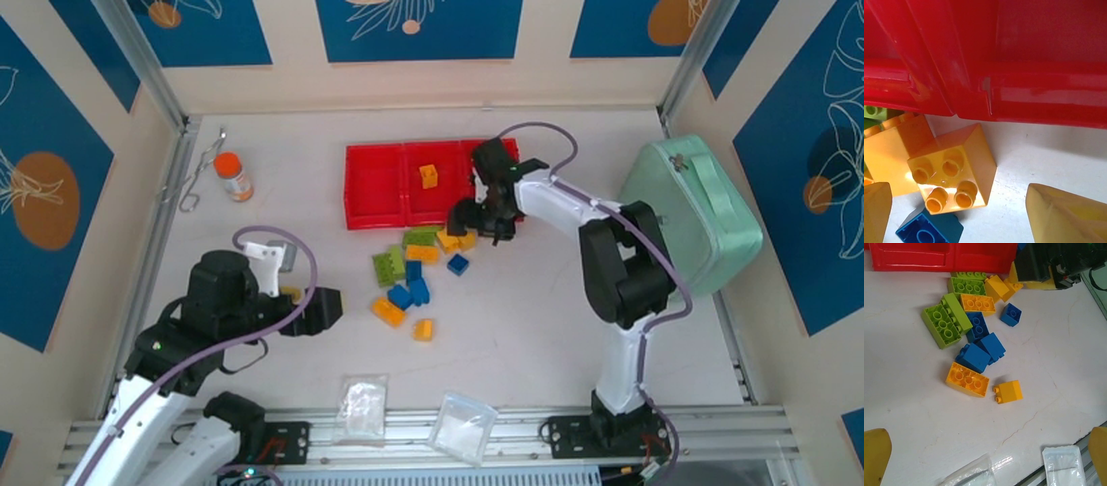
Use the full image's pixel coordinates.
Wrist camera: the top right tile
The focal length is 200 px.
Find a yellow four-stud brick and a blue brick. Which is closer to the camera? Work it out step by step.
Yellow four-stud brick: pixel (952, 174), depth: about 9.0 cm
Blue brick: pixel (929, 230), depth: about 12.7 cm
Compare the depths: 9.0 < 12.7
Closer: yellow four-stud brick
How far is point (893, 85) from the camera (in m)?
0.085
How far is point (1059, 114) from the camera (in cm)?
7.3
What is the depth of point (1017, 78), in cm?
6.7
